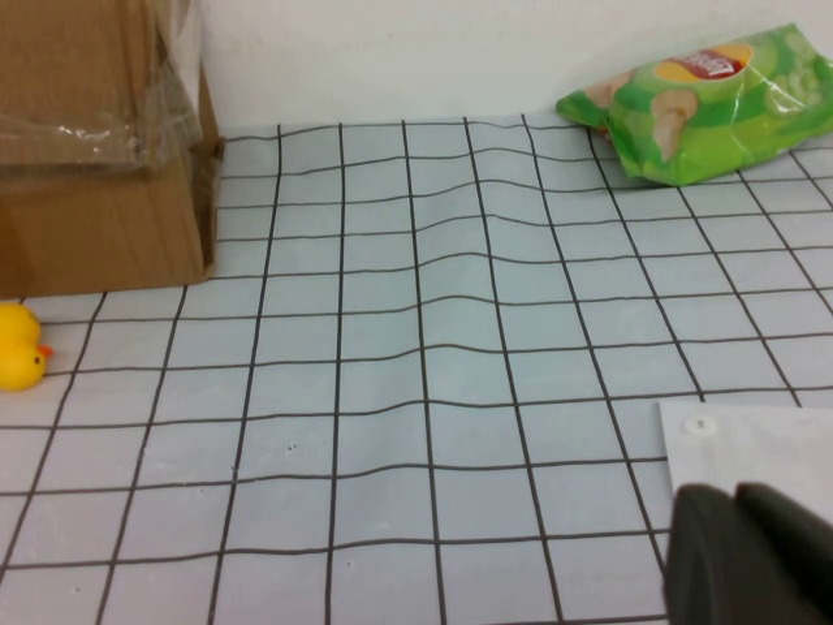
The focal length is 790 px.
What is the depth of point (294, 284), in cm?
52.0
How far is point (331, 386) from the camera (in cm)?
45.4
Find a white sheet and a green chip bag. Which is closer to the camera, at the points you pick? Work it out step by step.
White sheet: pixel (754, 444), depth ≈ 42.2 cm
Green chip bag: pixel (702, 106), depth ≈ 56.3 cm
Compare the depths: 42.2 < 56.3
Closer: white sheet
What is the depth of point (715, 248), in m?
0.546
